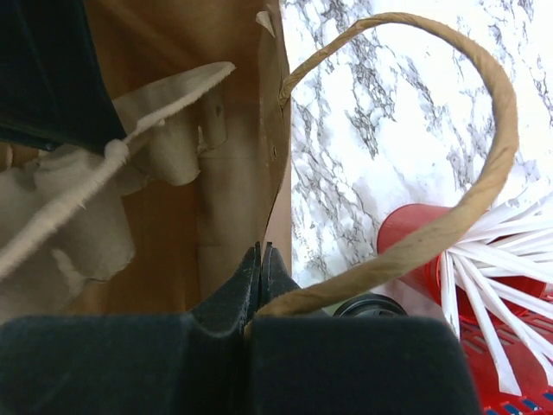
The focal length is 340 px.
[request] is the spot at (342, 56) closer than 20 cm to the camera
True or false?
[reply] false
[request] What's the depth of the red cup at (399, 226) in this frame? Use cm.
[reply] 40.1 cm or so.
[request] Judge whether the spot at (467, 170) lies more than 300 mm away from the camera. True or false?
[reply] true
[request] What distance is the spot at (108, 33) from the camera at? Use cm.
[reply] About 19.9 cm.
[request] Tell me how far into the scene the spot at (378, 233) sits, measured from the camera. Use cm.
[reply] Close to 44.7 cm.
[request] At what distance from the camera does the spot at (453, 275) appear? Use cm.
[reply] Maybe 33.8 cm.
